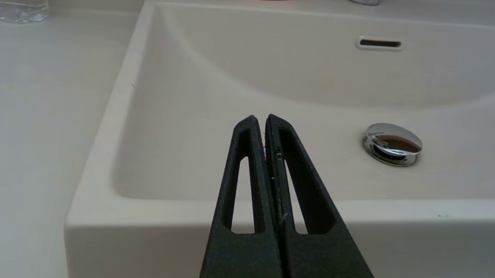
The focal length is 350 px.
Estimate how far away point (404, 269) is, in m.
0.197
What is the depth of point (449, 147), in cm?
42.6
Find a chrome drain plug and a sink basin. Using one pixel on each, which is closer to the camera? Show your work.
Chrome drain plug: pixel (392, 143), depth ~ 41.0 cm
Sink basin: pixel (461, 218), depth ~ 18.1 cm
Comparison: 18.1 < 41.0
Closer to the camera: sink basin
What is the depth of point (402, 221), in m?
0.174
